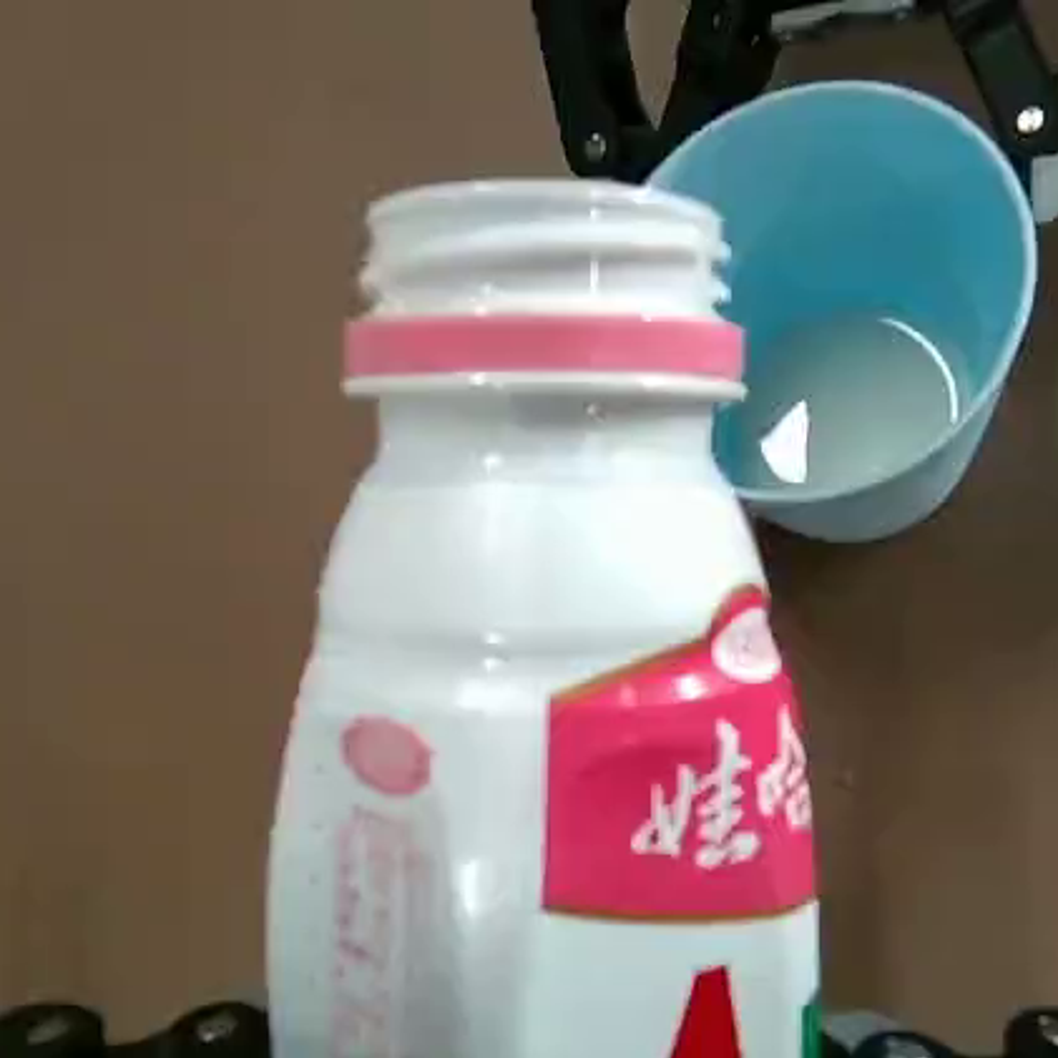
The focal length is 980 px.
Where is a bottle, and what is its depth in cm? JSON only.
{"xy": [544, 782], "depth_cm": 8.4}
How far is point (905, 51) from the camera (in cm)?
25.2
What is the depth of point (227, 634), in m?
0.308
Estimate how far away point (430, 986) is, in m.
0.087
